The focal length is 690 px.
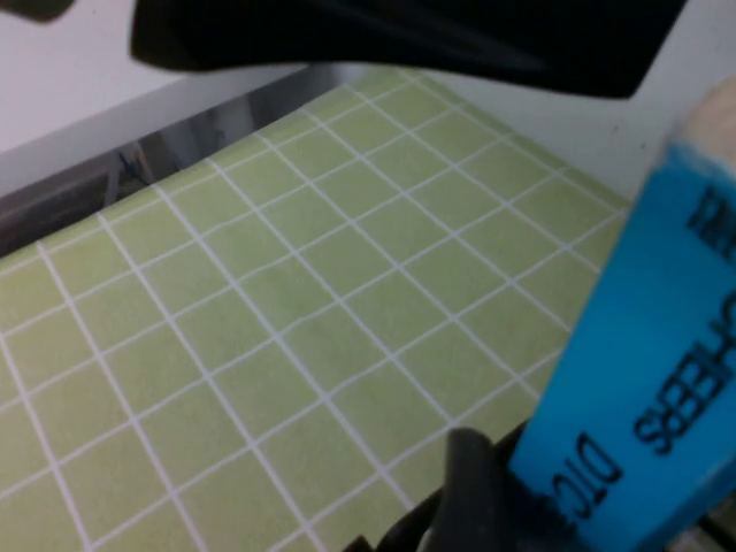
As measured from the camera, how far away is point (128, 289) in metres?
0.39

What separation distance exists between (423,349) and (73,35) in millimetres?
373

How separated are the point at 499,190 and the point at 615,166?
0.07 metres

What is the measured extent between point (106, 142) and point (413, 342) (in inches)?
10.13

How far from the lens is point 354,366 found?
33.8cm

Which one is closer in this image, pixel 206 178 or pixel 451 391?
pixel 451 391

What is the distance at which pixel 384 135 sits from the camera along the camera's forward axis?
1.491 ft

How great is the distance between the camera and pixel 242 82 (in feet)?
1.63

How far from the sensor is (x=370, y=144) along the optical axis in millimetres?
451

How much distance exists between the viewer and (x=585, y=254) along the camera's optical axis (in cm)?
37.0

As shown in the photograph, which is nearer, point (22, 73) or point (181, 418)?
point (181, 418)

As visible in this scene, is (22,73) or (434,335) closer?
(434,335)

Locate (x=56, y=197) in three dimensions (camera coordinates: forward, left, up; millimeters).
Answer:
(488, 210, 61)

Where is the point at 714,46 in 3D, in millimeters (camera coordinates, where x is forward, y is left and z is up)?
(316, -161, 108)

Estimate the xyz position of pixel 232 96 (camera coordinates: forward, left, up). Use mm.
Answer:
(498, 90, 135)

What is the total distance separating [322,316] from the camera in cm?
36.0

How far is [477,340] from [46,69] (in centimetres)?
36.3

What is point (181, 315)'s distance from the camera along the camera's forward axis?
37.1cm

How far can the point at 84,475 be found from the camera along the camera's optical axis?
0.32 metres

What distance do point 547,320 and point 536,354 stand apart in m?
0.02

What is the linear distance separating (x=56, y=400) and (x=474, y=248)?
8.95 inches
